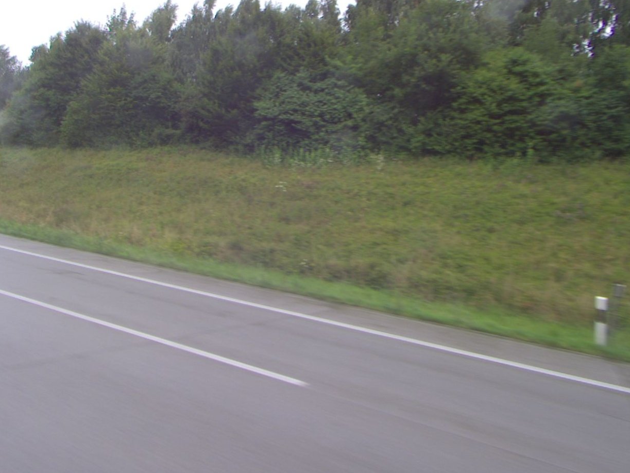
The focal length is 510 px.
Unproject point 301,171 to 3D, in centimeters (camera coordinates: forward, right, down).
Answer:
(2507, -71, -308)

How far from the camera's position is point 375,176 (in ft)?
76.2

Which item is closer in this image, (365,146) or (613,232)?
(613,232)

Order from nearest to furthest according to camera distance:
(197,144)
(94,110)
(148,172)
(148,172)
(197,144)
(94,110)

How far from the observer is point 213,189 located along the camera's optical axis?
24.0 metres

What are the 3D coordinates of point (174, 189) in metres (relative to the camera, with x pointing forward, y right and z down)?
(24.85, -7.07, -2.29)

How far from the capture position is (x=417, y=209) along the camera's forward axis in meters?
19.9

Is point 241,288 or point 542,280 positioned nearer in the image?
point 241,288

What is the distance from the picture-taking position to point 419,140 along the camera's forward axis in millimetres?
25171

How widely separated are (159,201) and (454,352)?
717 inches

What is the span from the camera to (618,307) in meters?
13.6

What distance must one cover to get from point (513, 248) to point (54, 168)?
88.0 feet

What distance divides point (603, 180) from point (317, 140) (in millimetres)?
12538

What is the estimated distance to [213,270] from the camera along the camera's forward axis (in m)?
14.1

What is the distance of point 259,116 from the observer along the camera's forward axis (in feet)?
89.2

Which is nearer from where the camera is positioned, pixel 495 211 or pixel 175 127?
pixel 495 211

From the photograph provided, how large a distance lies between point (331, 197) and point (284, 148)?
21.9ft

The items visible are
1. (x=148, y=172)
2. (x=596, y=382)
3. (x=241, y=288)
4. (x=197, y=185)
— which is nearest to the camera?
(x=596, y=382)

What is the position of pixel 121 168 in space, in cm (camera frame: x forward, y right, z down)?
(2840, -1127, -381)

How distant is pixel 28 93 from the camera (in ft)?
116

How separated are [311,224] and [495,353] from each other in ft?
37.3

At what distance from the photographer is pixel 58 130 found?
34814 mm

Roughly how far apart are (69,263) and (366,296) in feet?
26.4
